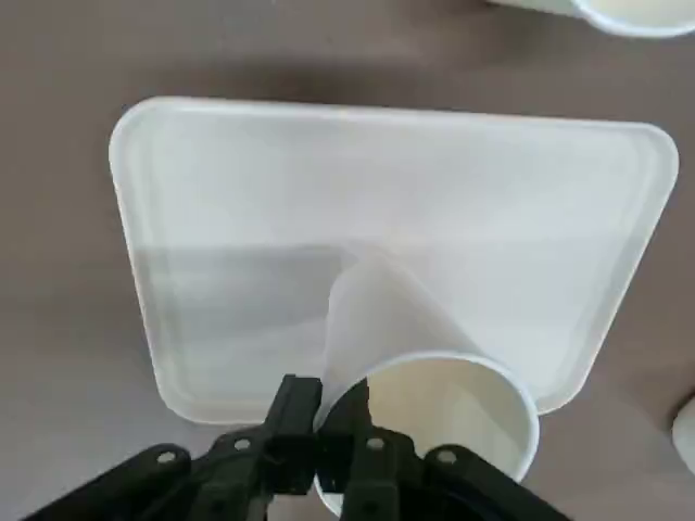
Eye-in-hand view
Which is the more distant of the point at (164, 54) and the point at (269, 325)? the point at (269, 325)
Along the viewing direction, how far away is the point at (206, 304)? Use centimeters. 25.7 centimetres
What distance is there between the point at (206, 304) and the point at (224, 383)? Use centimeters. 6.5 centimetres
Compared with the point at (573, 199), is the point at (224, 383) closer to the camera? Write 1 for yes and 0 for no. 0
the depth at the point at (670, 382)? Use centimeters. 33.3 centimetres
